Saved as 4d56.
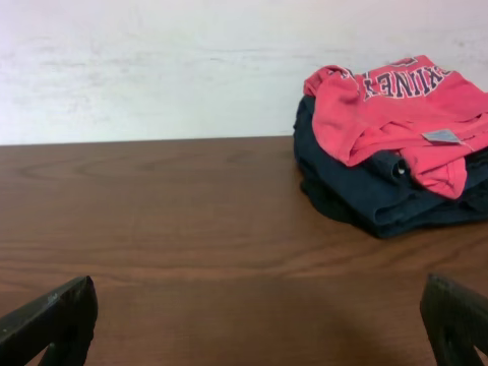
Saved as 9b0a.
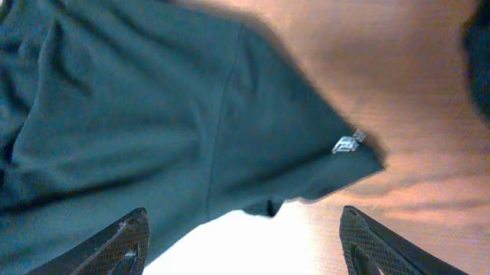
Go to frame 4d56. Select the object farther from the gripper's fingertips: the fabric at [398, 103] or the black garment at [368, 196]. The fabric.
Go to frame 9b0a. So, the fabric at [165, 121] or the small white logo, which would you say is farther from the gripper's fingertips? The fabric.
